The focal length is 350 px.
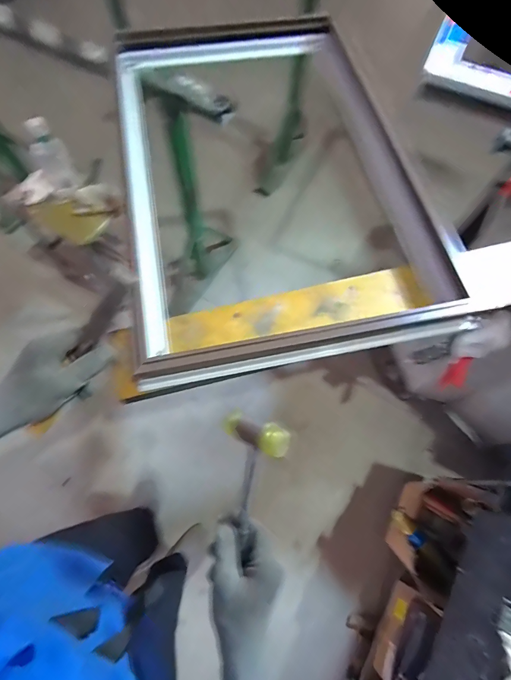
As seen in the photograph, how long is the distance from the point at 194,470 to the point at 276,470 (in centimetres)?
34.3

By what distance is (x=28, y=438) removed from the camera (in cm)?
137.3

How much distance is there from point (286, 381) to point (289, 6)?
1.69 meters

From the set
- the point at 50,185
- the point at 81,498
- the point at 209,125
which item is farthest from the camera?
the point at 209,125

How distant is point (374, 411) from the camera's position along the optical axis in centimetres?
148.9

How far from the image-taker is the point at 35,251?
1.74 meters

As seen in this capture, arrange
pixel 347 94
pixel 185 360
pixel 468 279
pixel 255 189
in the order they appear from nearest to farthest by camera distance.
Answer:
pixel 185 360 → pixel 468 279 → pixel 347 94 → pixel 255 189

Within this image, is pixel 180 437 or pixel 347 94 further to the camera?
pixel 180 437

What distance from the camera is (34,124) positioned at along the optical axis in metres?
1.02

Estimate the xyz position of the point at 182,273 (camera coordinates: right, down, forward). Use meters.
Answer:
(-0.329, -0.299, 1.570)

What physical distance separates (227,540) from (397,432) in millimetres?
1234

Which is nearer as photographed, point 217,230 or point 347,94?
point 347,94

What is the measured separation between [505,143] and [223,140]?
4.055ft

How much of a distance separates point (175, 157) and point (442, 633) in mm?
1411

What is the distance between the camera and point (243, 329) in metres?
0.59

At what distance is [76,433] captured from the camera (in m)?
1.39

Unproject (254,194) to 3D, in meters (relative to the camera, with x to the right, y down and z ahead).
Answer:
(-0.005, -0.781, 1.884)

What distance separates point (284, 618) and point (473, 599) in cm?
67.5

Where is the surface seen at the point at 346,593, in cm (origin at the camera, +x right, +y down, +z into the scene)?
(31.7, 88.1, 121.8)

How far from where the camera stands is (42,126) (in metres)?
1.02

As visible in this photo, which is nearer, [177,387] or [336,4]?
[177,387]

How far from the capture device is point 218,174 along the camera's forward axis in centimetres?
178.1

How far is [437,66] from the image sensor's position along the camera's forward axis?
77.2 centimetres
